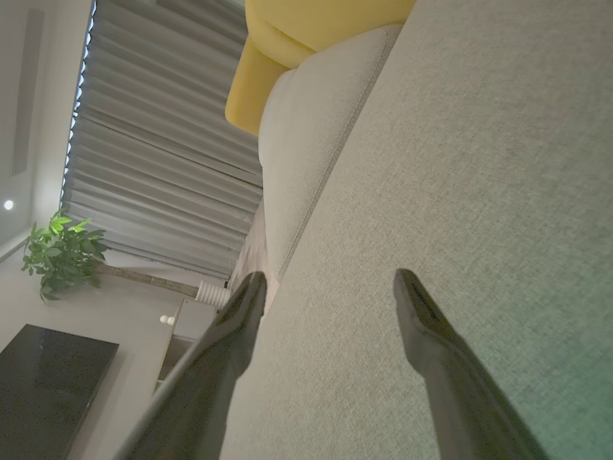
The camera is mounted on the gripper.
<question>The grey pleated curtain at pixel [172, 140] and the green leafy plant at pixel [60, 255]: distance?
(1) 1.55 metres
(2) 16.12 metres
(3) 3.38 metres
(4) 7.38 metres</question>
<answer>(1)</answer>
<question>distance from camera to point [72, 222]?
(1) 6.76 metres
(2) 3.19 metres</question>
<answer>(2)</answer>
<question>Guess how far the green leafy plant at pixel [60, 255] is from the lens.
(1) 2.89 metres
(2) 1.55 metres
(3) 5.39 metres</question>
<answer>(1)</answer>
